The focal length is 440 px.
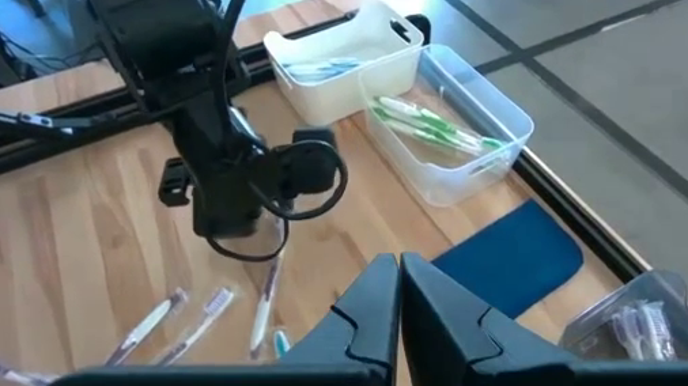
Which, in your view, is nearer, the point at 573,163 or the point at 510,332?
the point at 510,332

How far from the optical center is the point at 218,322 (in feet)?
1.492

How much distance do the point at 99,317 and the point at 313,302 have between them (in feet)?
0.724

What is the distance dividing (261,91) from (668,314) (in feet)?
1.871

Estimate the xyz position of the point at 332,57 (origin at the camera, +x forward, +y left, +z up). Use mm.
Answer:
(674, 17, 204)

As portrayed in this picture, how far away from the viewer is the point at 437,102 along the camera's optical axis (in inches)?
24.91

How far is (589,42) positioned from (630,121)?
1.777 feet

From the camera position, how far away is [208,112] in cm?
31.0

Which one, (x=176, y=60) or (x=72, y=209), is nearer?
(x=176, y=60)

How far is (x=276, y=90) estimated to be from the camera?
2.205 feet

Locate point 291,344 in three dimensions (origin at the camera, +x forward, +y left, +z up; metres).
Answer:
(0.438, 0.051, -0.150)

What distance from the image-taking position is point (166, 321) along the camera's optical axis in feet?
1.505

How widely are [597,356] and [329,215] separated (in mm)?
315

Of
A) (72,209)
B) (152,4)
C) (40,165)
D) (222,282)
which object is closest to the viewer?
(152,4)

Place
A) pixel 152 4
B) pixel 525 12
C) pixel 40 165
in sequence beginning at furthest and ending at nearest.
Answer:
pixel 525 12 → pixel 40 165 → pixel 152 4

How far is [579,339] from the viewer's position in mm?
408

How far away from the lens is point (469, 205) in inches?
20.79

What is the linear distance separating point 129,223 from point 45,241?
0.313 ft

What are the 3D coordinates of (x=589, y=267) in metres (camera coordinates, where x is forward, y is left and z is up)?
(0.471, -0.269, -0.081)

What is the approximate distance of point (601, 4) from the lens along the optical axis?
2.256 meters

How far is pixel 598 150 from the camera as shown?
5.459 ft

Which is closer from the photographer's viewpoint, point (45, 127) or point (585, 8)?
point (45, 127)

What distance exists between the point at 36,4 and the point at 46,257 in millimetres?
2469
